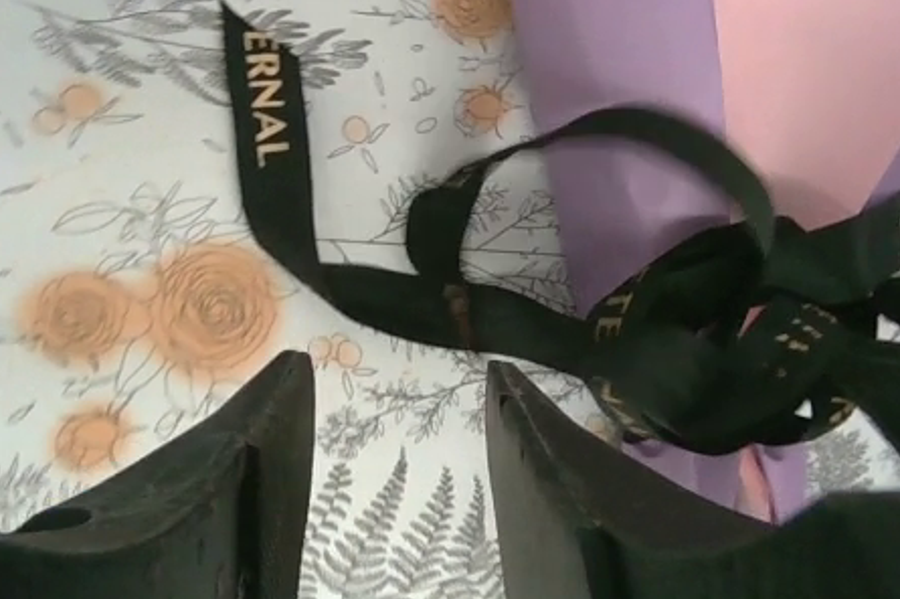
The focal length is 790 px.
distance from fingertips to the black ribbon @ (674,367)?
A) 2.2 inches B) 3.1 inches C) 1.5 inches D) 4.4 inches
D)
